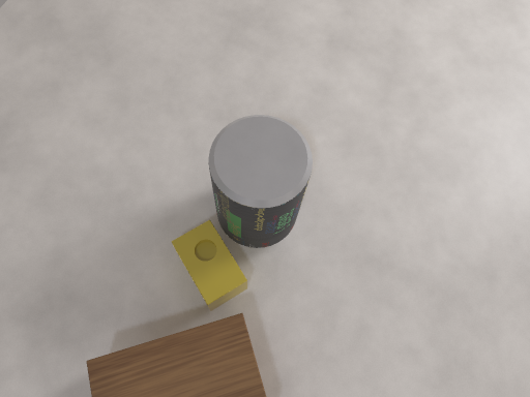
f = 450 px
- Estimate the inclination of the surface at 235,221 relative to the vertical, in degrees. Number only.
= 0
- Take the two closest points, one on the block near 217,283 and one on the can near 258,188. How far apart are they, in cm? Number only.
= 0.8
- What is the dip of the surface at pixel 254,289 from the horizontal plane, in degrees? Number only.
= 0
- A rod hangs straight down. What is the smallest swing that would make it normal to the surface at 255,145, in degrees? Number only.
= 0
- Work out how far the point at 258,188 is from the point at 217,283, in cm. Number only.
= 9.5
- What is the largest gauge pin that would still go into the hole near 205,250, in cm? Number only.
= 1.8
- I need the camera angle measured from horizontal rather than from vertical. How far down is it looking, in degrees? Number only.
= 68
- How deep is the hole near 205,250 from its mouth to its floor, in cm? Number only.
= 0.7
